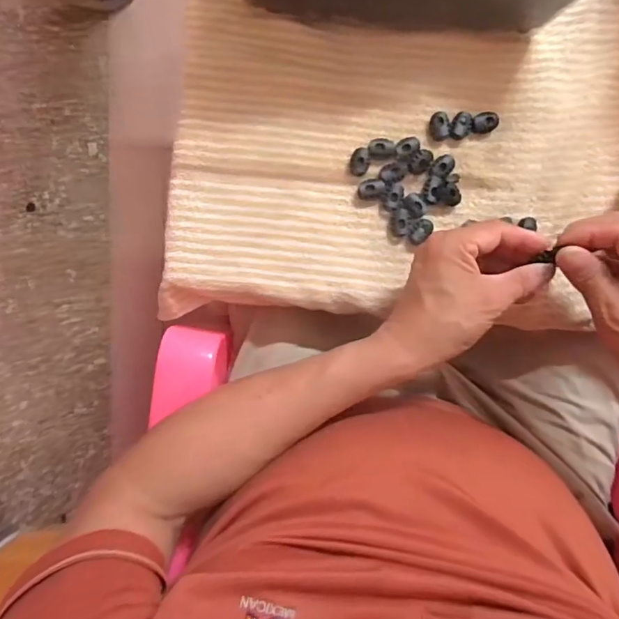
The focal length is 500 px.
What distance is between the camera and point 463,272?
346 millimetres

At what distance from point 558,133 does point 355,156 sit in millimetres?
179

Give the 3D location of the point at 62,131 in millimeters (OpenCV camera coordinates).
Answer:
(-457, -329, 920)

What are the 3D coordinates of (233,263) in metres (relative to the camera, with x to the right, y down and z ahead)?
(-0.063, -0.038, 0.415)

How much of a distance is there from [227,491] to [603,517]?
35.6cm

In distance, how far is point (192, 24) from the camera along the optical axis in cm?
41.8

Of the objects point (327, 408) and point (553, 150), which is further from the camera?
point (553, 150)

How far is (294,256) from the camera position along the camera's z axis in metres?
0.42

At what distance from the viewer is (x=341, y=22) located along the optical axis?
432 millimetres

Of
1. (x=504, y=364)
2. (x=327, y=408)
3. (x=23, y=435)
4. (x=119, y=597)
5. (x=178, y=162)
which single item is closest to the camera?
(x=119, y=597)

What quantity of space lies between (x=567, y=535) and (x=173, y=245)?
0.36 m

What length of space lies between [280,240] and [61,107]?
2.371 ft

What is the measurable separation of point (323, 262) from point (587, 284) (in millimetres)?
197

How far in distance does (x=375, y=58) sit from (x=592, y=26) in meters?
0.19

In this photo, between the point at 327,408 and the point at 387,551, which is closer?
the point at 387,551

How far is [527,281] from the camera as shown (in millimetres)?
358

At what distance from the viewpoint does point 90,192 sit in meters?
0.94

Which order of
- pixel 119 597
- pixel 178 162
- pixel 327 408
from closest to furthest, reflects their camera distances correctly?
pixel 119 597 < pixel 327 408 < pixel 178 162

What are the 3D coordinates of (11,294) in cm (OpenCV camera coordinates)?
(-54.7, -2.7, 90.5)

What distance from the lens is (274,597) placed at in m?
0.25

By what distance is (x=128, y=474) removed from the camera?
332 mm

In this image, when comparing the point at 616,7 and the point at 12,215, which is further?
the point at 12,215

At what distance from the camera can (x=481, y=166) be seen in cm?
43.6
